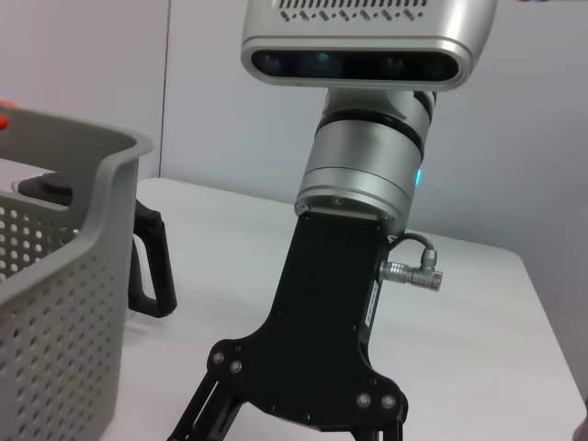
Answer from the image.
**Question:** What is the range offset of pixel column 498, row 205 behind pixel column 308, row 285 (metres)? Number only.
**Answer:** 0.595

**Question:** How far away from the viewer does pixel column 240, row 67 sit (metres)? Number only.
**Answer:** 0.849

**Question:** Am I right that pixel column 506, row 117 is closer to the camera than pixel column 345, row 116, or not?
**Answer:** No

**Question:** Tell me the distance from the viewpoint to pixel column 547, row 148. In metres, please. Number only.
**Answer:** 0.795

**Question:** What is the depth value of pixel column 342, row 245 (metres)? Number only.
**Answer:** 0.243

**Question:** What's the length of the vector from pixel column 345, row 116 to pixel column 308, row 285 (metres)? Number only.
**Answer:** 0.080

